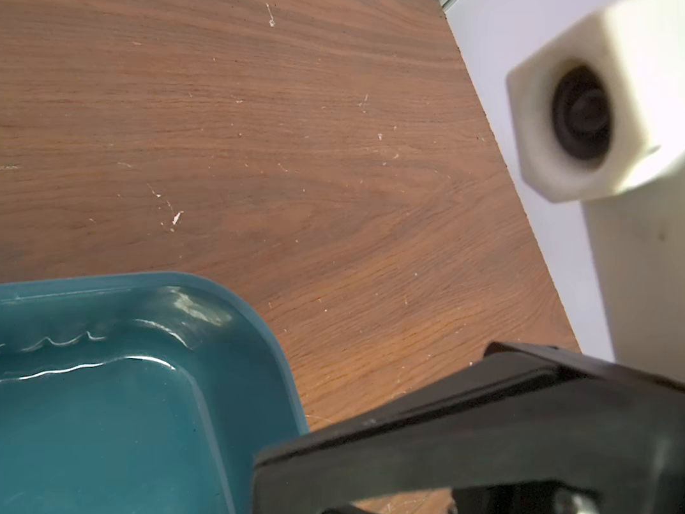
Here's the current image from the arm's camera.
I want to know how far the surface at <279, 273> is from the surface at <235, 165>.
7.3 centimeters
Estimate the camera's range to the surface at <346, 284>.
32.3 centimeters
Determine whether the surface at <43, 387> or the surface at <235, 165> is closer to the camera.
the surface at <43, 387>
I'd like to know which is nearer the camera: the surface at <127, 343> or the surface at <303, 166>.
the surface at <127, 343>
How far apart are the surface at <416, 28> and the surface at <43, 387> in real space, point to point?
51.7 centimeters
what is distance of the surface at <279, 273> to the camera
28.1 centimeters
